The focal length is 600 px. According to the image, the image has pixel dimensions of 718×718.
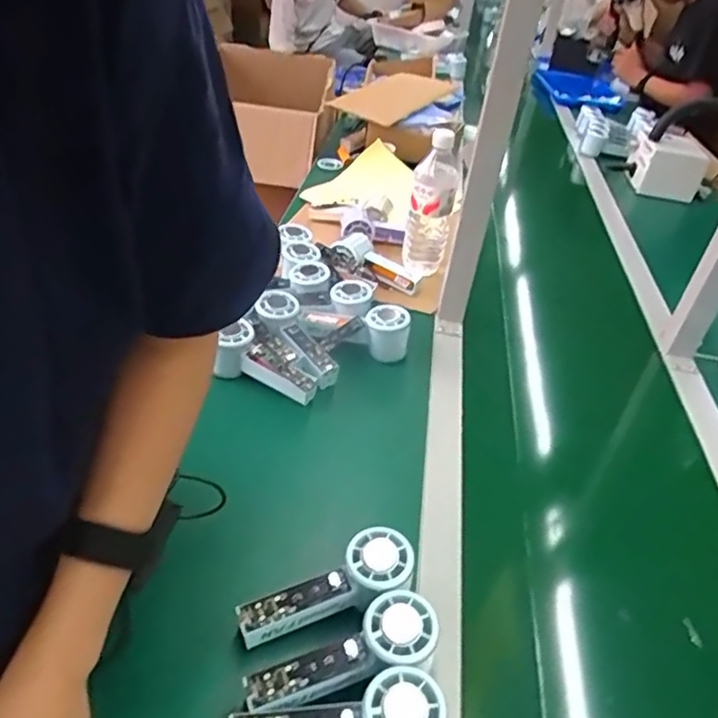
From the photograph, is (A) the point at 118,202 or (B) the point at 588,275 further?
(B) the point at 588,275

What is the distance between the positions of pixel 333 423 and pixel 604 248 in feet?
2.755

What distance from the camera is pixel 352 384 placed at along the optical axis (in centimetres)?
77.0

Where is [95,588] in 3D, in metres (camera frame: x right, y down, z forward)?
(-0.158, 0.137, 0.361)

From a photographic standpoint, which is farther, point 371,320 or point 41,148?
point 371,320

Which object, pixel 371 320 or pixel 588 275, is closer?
pixel 371 320

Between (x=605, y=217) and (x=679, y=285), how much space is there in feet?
0.663

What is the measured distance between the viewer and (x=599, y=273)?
1.351 metres

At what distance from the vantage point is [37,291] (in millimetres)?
243

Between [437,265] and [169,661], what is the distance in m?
0.680

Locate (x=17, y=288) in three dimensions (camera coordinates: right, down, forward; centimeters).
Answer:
(-13.2, -2.7, 23.3)

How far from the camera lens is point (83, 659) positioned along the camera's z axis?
36.0cm

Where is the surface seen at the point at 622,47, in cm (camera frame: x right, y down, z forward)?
(86.9, -102.8, 199.1)

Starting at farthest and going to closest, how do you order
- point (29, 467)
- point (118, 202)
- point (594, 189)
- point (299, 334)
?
point (594, 189)
point (299, 334)
point (29, 467)
point (118, 202)

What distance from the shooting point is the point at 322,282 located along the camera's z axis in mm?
850

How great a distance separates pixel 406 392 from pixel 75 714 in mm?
502

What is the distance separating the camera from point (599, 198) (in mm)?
1324

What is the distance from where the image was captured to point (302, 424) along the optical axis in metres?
0.712

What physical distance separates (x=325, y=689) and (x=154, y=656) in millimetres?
155

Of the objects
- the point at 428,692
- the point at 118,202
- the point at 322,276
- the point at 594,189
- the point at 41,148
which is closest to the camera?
the point at 41,148

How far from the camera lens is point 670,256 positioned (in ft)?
4.051

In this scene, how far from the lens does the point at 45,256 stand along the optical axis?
0.236m

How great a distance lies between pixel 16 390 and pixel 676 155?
1362 mm
